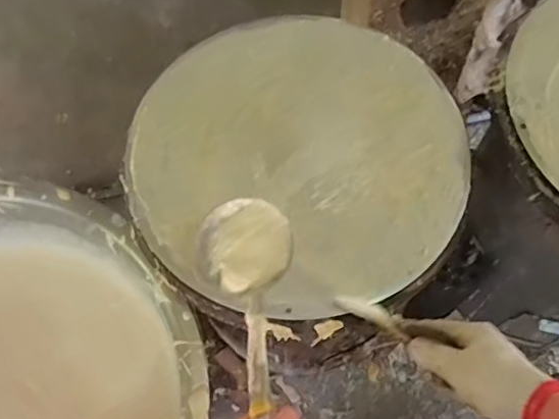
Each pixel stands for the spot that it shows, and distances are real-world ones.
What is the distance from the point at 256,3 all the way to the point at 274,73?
1170 mm

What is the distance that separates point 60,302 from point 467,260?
0.59 metres

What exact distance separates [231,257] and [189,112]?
0.736 feet

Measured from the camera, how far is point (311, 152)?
652mm

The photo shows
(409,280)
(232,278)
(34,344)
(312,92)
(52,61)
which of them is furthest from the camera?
(52,61)

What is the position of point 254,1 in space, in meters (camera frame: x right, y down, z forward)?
(-0.075, -0.616, 1.781)

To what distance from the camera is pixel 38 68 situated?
193.9 centimetres

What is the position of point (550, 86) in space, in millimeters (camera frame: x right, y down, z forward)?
(316, -142, 685)

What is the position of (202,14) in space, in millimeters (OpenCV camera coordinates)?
(-239, -597, 1839)

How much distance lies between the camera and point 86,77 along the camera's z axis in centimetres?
189.9

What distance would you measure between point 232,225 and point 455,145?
287mm

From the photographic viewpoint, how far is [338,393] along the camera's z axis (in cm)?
131.6

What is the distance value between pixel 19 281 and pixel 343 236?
1.535 feet

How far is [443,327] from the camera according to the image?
52.9 centimetres

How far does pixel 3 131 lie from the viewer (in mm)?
1809

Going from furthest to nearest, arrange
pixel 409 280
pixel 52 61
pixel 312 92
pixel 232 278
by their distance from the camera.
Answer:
pixel 52 61 → pixel 312 92 → pixel 409 280 → pixel 232 278

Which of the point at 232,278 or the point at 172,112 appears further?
the point at 172,112

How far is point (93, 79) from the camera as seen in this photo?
1.88m

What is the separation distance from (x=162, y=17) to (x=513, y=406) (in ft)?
5.93

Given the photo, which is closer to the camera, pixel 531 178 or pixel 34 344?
pixel 531 178

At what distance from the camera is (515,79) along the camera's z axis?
698 mm

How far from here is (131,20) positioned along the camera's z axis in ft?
6.52

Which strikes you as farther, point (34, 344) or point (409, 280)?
point (34, 344)
